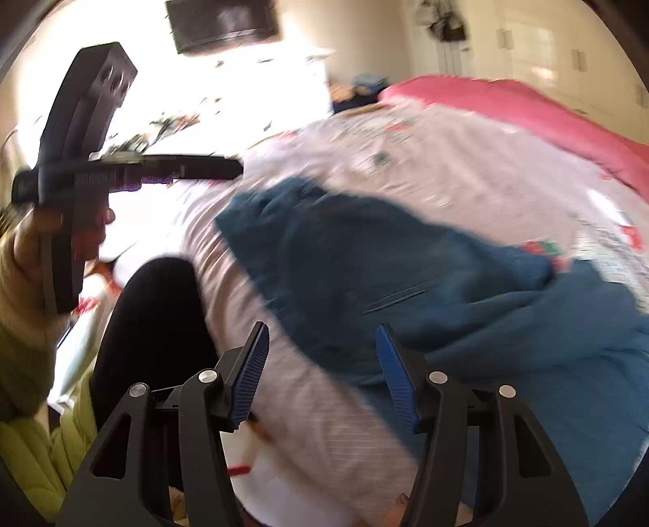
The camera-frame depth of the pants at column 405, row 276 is 7.0 inches.
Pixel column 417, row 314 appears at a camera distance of 6.1 inches.
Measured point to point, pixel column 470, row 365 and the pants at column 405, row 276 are 3.2 inches apart.
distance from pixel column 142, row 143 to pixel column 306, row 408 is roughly 59.3 inches
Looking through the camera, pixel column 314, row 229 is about 7.7 inches away.
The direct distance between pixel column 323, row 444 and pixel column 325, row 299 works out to 4.2 inches.
